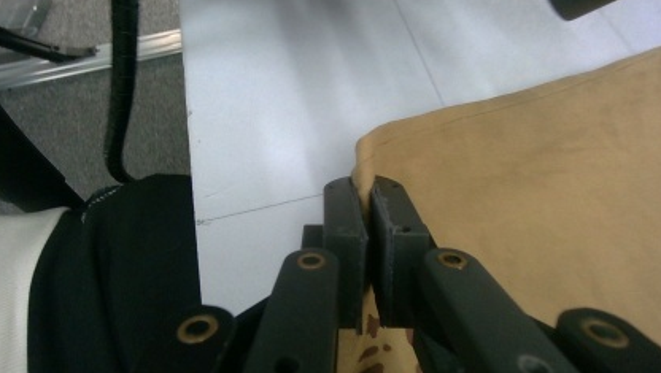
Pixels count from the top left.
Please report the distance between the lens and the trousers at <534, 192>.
Approx. 11.0cm

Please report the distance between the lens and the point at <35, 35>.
Approx. 100.0cm

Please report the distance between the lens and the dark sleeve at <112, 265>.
Approx. 19.9cm

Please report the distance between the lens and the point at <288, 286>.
Approx. 6.4cm

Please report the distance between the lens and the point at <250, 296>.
Approx. 11.6cm

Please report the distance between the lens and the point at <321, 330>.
Approx. 5.3cm

